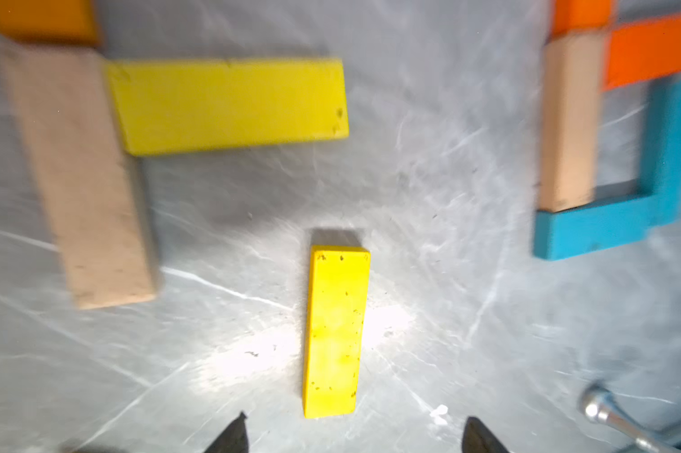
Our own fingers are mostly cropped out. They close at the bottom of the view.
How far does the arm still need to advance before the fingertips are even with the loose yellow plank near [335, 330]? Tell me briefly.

0.066 metres or so.

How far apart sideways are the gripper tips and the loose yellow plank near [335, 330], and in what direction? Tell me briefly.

Estimate: 0.012 metres to the left.

